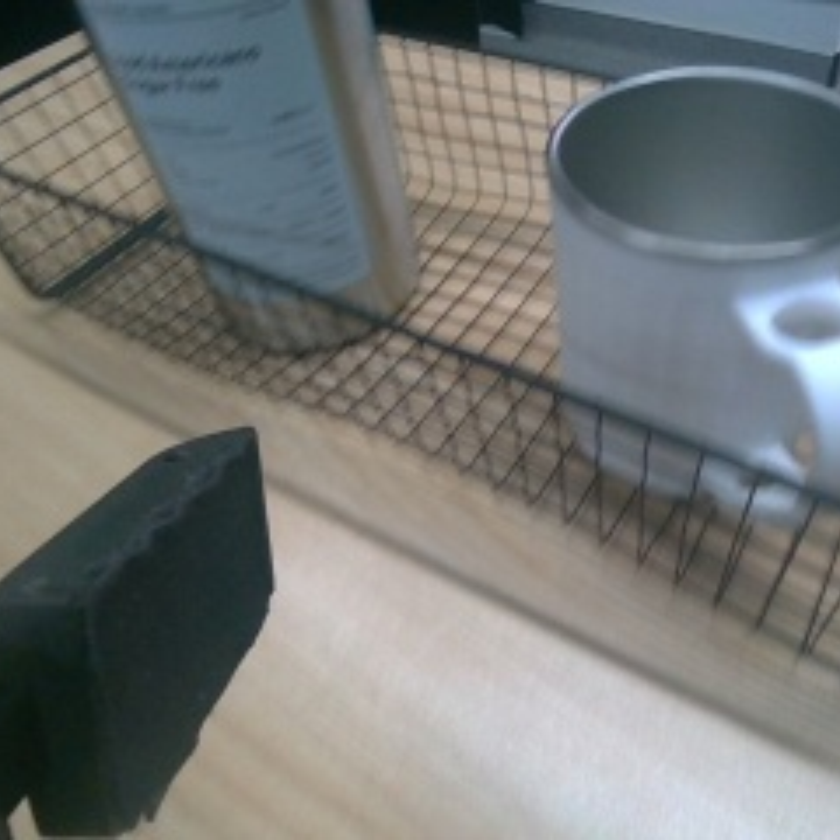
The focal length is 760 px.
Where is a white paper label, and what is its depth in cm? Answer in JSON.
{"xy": [215, 64], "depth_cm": 21.3}
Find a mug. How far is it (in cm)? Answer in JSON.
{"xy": [722, 169], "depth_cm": 23.4}
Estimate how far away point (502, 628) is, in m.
0.222
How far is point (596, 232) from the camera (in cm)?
17.5
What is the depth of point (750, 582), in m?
0.225
